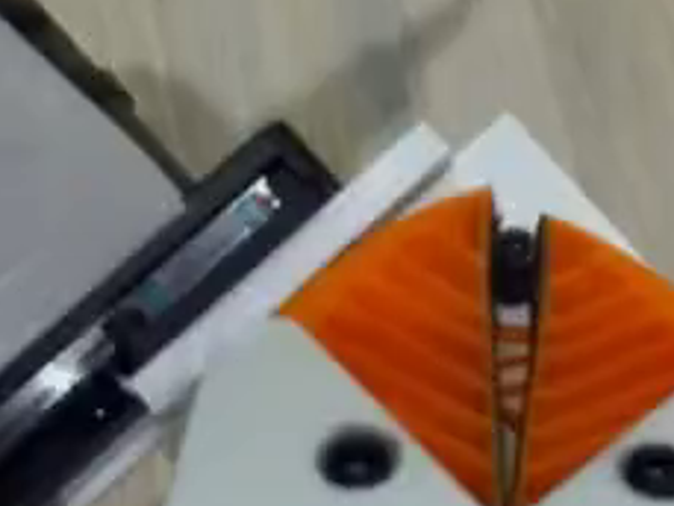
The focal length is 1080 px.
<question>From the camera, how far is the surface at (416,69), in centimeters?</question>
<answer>39.6 centimeters.</answer>
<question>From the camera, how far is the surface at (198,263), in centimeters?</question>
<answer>19.8 centimeters.</answer>
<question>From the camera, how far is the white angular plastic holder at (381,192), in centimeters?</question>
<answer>20.7 centimeters.</answer>
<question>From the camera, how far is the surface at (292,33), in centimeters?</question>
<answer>40.3 centimeters.</answer>
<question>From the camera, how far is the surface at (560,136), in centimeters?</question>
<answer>38.7 centimeters.</answer>
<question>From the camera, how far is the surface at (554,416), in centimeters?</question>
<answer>15.0 centimeters.</answer>
